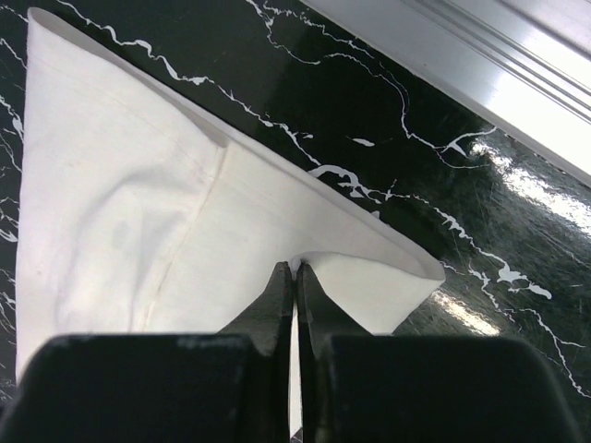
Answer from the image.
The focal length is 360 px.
- Quick one: depth of the spot at x=281, y=187?
- 19.8 centimeters
- The spot at x=221, y=234 or the spot at x=378, y=141: which one is nearer the camera?
- The spot at x=378, y=141
- Distance from the spot at x=287, y=113 to the spot at x=221, y=234?
- 8.6 centimeters
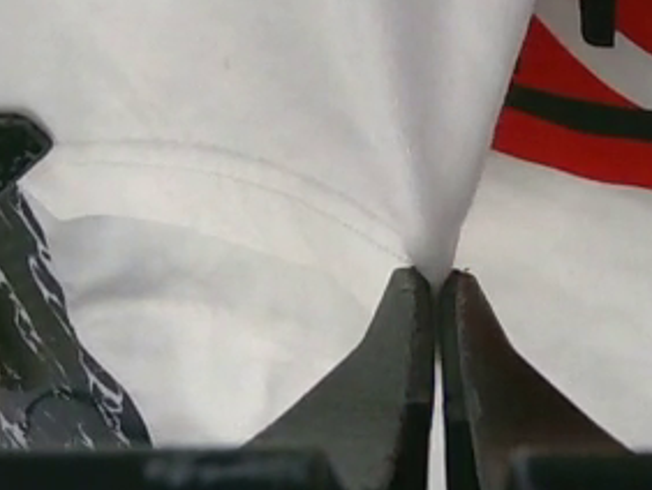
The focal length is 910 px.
- Quick one: depth of the spot at x=98, y=239?
- 29.6 centimeters
- The spot at x=146, y=10 or the spot at x=630, y=199: which one is nearer the camera?
- The spot at x=630, y=199
- Distance from the spot at x=630, y=199 to the spot at x=458, y=47?
- 4.3 centimeters
